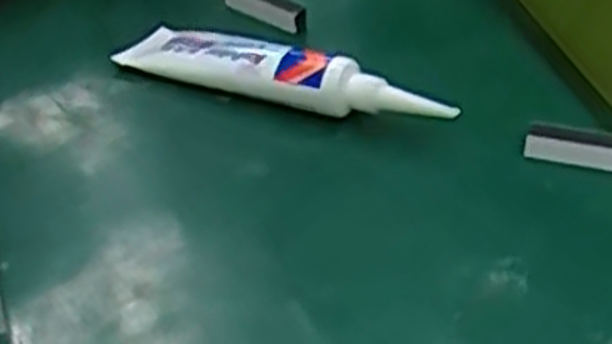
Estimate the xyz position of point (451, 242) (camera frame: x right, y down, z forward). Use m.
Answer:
(0.054, 0.026, 0.379)

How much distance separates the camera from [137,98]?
1.501ft

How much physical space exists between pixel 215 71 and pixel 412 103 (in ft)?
0.299

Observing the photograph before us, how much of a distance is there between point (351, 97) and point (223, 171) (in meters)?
0.065

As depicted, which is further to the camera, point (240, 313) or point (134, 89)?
point (134, 89)

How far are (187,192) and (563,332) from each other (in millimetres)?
153

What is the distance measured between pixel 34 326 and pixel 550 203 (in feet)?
0.654

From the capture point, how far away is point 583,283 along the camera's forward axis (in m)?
0.360

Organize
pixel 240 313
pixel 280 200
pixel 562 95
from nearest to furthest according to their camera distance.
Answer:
1. pixel 240 313
2. pixel 280 200
3. pixel 562 95

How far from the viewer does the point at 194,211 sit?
1.278ft

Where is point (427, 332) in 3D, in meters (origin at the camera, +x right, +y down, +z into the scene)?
(0.041, 0.055, 0.344)

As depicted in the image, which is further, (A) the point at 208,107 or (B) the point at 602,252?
(A) the point at 208,107

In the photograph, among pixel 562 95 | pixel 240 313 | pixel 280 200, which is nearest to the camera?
pixel 240 313

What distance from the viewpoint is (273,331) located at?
1.128ft

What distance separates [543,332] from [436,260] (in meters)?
0.050

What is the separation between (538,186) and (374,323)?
10.1 cm

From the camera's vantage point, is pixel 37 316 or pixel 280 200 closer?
pixel 37 316

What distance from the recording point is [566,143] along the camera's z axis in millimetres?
413

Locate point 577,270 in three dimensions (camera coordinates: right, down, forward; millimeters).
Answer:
(98, 36, 366)

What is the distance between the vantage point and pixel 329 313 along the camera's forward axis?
1.154 feet

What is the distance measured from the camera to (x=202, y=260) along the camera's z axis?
1.215 feet

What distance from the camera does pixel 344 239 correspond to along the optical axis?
0.380 m

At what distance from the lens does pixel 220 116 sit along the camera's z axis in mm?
442
